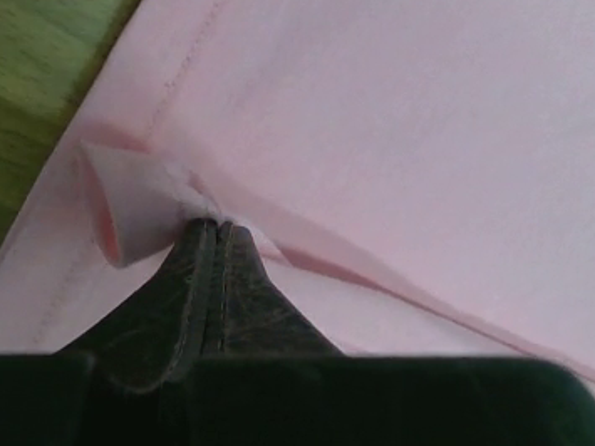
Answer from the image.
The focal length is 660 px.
- range to the spot at pixel column 320, row 285: 8 inches
- distance from camera to the spot at pixel column 322, row 269: 8 inches
- distance camera to the spot at pixel column 434, row 72: 8 inches
- lens-to-spot at pixel column 319, row 151 distance: 7 inches
- lens-to-spot at pixel column 267, row 259 distance: 8 inches
- Euclidean distance the spot at pixel column 9, row 151 to the spot at pixel column 319, row 151: 3 inches
